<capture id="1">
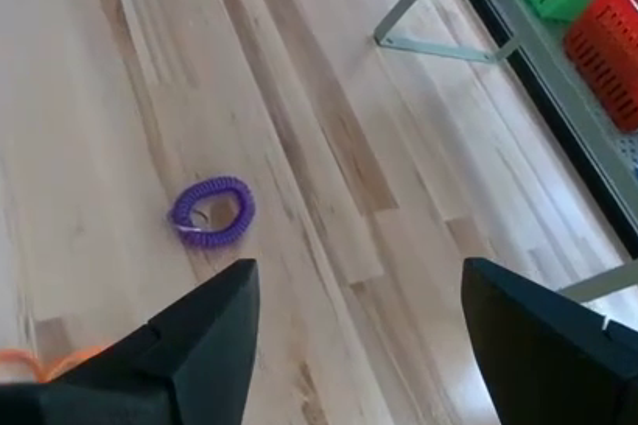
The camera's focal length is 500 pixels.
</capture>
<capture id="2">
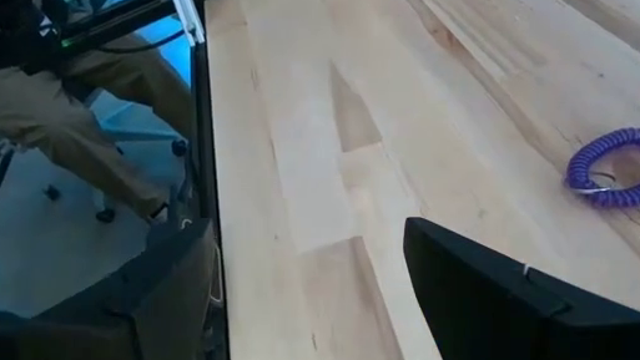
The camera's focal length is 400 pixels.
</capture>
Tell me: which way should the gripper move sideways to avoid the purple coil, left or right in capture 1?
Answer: Right
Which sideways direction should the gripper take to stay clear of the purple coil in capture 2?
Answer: Left
